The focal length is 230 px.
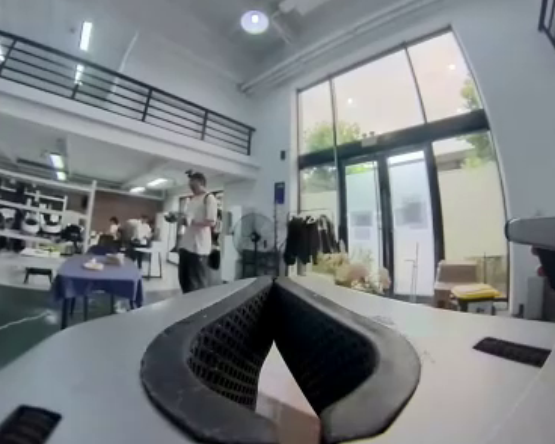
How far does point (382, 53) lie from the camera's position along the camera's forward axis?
3.386 m

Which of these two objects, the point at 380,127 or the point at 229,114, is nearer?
the point at 380,127

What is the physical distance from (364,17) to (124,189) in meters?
7.912

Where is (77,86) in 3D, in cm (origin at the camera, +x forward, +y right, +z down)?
(245.7, -321.2, -195.2)

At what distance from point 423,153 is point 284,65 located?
10.924 feet

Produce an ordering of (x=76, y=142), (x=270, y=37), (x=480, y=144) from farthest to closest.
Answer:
1. (x=270, y=37)
2. (x=76, y=142)
3. (x=480, y=144)

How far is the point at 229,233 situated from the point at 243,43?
4.714 metres

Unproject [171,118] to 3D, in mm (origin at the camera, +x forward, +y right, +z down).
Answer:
(3872, -2101, -1948)

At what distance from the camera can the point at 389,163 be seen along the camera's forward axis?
3.477 meters

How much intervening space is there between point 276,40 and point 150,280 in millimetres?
6468

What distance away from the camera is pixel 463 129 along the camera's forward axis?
2.647 meters

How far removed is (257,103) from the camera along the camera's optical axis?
5.317 metres

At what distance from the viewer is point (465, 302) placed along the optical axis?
1.776 meters

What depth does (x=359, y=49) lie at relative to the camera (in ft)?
11.049

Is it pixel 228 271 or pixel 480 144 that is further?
pixel 228 271

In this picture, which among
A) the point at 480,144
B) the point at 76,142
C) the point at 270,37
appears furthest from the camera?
the point at 270,37

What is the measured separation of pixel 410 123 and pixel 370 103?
2.887 feet

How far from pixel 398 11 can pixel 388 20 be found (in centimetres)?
24.9

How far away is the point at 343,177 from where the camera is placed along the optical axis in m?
4.051

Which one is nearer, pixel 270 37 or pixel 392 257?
pixel 392 257

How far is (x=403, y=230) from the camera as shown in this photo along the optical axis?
3340 mm

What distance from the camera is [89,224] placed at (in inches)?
113.09

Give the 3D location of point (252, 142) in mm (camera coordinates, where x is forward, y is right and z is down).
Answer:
(5337, -611, -1931)
